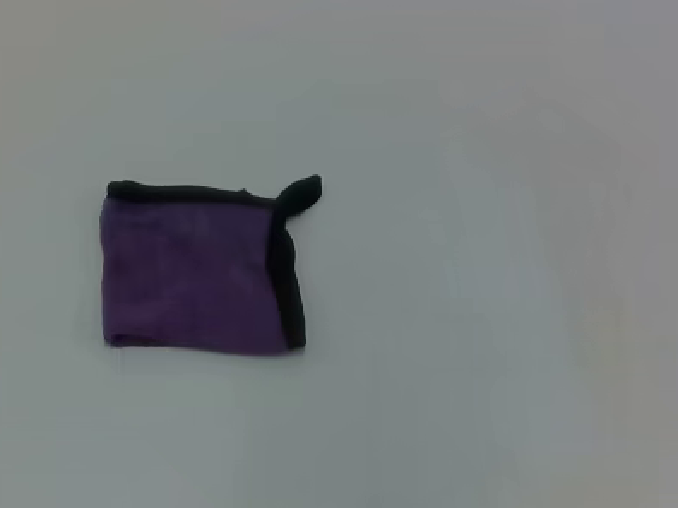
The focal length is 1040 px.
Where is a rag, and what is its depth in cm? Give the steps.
Position in the image: (201, 276)
Endpoints: (103, 265), (295, 265)
Span in pixels = 295 − 103 = 192 px
Real span ≈ 10.9 cm
Depth = focal length × real span / span in pixels = 1040 × 10.9 / 192 = 59.0 cm
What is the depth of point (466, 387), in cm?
56.6
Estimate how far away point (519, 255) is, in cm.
61.8
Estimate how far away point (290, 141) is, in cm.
65.8
